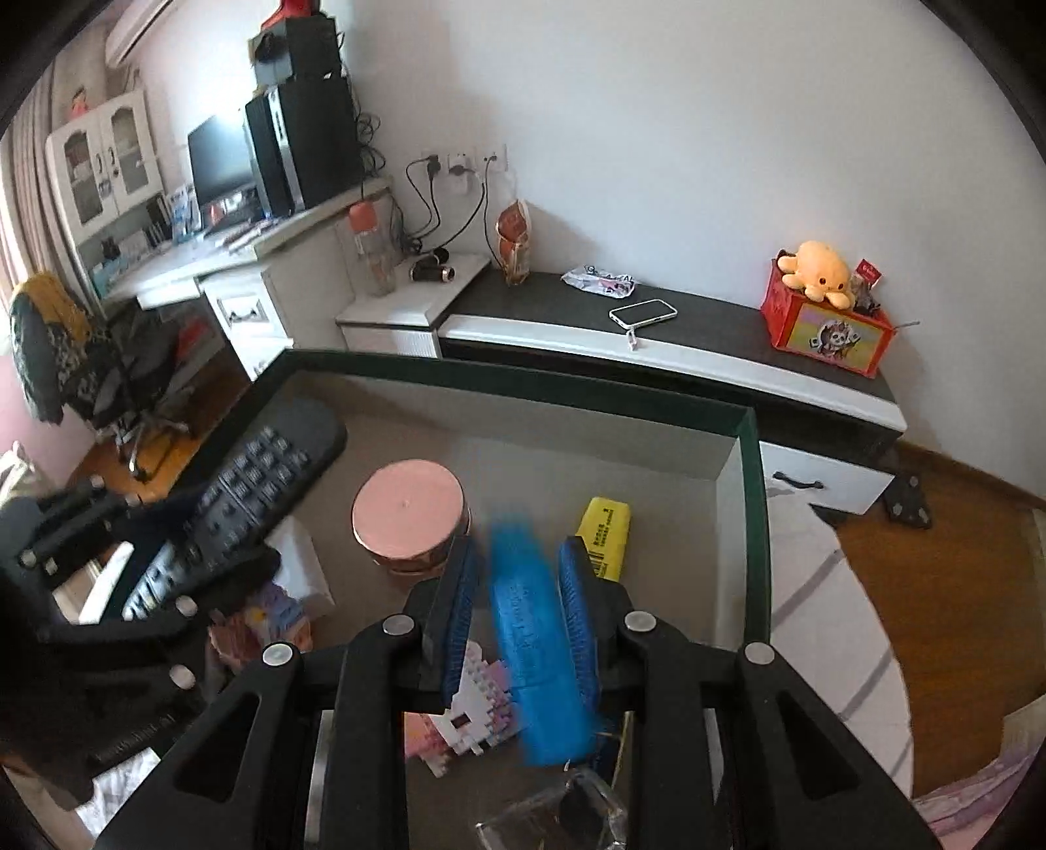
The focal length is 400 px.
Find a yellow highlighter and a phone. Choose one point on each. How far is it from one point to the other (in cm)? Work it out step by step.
Yellow highlighter: pixel (605, 524), depth ≈ 17.8 cm
Phone: pixel (655, 311), depth ≈ 88.8 cm
Difference in the image plane ≈ 46.8 cm
Depth difference = 88.8 - 17.8 = 71.0 cm
Total distance = √(difference in the image plane² + depth difference²) = √(46.8² + 71.0²) = 85.0 cm
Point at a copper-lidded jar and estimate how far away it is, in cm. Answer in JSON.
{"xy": [408, 512], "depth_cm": 14.2}
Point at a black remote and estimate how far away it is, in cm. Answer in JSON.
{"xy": [274, 467], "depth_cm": 14.1}
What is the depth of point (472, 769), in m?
0.119
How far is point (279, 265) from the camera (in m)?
0.715
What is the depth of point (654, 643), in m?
0.069
